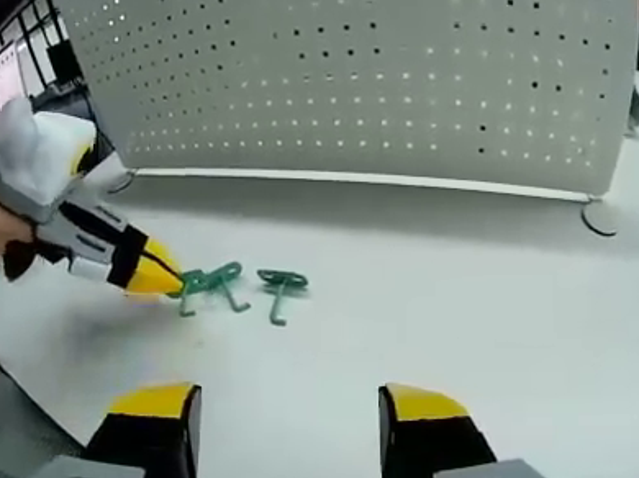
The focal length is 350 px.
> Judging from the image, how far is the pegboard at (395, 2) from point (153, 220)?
around 38.1 cm
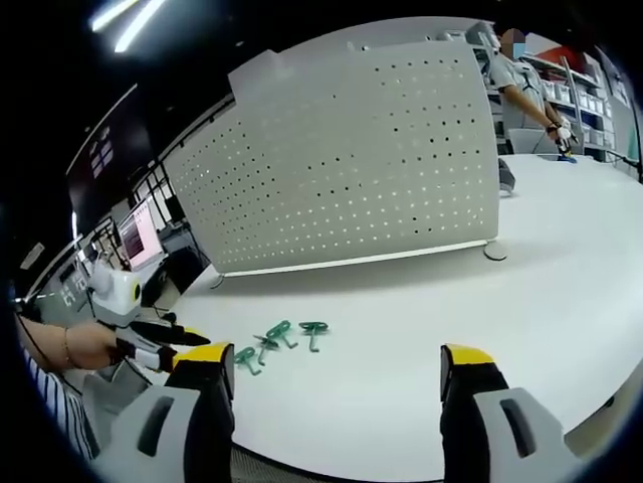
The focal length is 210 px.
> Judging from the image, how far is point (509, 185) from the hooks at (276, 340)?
around 69.7 cm
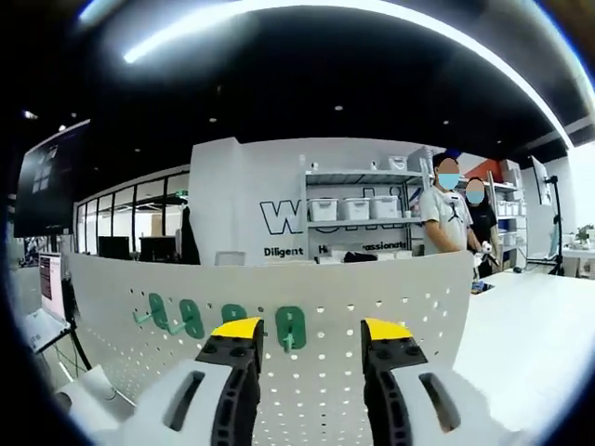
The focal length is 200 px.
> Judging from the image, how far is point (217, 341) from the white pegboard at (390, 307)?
around 14.3 cm
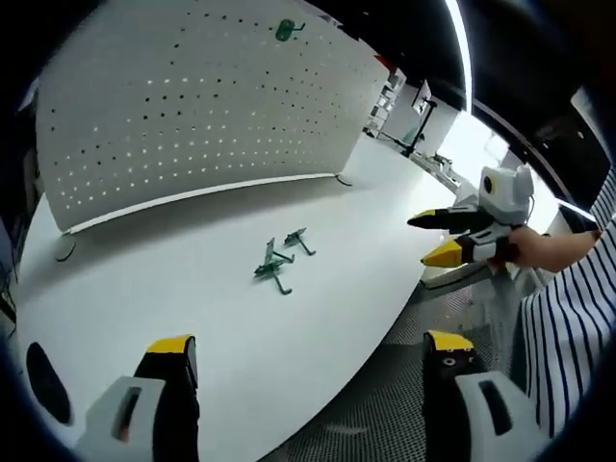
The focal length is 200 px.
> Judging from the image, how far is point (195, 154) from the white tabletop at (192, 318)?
around 24.5 cm
